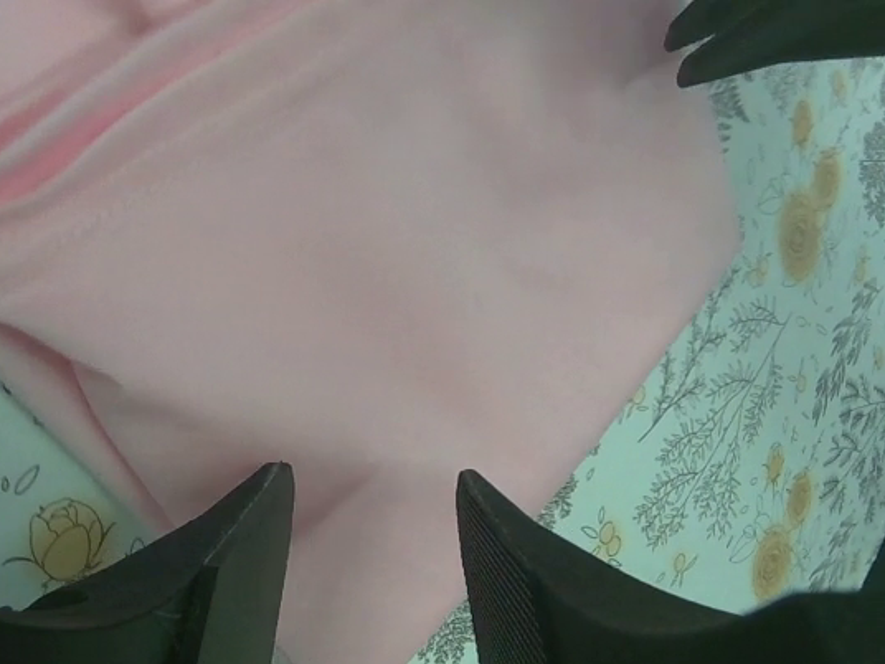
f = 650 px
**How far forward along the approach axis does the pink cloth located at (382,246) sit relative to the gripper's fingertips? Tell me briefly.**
6.9 centimetres more.

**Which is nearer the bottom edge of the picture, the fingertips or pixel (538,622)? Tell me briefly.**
Pixel (538,622) is nearer the bottom of the picture than the fingertips.

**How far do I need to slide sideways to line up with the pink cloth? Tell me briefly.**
Approximately 0.3 centimetres right.

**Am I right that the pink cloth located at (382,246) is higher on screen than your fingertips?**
Yes.

